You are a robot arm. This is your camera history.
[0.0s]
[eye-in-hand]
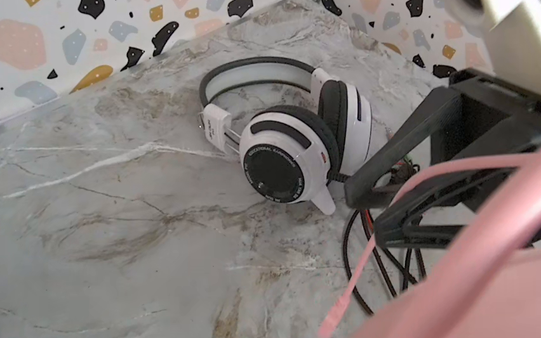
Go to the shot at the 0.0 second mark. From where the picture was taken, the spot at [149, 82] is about 22.8 in away.
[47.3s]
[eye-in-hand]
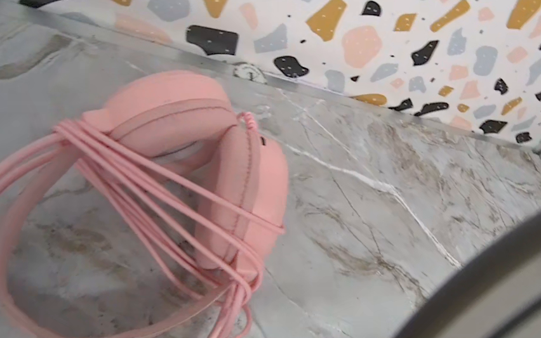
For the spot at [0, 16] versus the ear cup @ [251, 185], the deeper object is the spot at [0, 16].
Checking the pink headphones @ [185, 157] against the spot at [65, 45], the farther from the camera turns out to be the spot at [65, 45].
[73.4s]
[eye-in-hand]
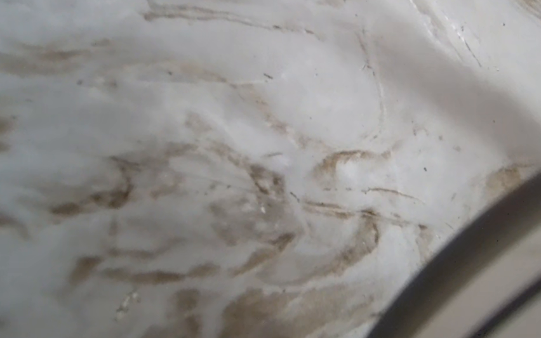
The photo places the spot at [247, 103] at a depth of 5.0 in.
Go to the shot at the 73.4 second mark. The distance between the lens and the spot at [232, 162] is 4.7 in.
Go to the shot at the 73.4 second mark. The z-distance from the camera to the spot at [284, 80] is 5.3 in.
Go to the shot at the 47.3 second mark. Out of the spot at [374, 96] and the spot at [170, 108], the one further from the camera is the spot at [374, 96].
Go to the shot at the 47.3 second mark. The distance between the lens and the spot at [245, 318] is 13.6 in.
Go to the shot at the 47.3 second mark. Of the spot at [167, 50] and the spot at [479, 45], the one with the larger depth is the spot at [479, 45].
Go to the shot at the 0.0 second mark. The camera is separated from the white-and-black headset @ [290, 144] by 16.0 in.
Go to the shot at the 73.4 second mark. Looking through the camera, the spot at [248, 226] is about 4.5 in away.
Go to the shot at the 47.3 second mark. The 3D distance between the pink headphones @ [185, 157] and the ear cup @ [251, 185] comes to 2.1 in.
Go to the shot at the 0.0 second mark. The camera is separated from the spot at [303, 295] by 15.9 in.
